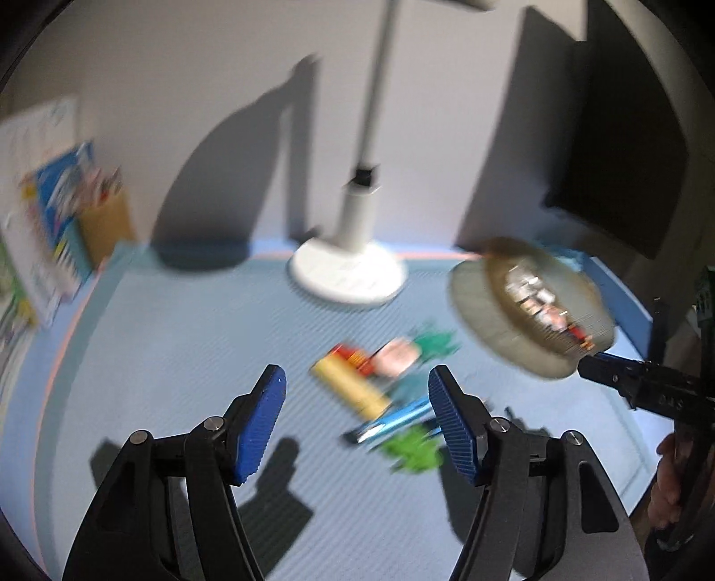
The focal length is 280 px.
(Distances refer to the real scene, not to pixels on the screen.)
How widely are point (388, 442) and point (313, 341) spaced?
131 mm

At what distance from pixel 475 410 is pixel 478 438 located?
15mm

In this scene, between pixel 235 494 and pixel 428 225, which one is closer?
pixel 235 494

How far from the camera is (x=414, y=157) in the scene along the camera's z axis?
393mm

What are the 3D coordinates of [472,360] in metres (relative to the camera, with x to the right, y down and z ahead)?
(0.140, 0.074, 0.301)

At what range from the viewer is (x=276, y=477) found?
0.174m

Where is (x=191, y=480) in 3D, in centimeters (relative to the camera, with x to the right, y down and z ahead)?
(-4.1, 4.5, 4.8)

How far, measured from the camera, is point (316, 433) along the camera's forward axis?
0.211 metres

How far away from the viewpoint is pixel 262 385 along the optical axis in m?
0.097

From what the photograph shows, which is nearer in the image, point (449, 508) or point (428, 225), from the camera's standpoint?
point (449, 508)

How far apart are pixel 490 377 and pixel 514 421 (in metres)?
0.061

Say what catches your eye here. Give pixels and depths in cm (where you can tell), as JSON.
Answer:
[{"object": "dark monitor", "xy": [626, 157]}, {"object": "brown ribbed glass dish", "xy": [487, 322]}, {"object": "yellow block", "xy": [353, 389], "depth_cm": 23.9}]

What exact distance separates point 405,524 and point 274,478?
0.356 ft

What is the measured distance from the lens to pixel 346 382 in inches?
9.59

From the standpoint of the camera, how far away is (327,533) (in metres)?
0.146

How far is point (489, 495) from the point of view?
0.046 metres

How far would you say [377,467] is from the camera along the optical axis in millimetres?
195

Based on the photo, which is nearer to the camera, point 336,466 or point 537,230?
point 336,466
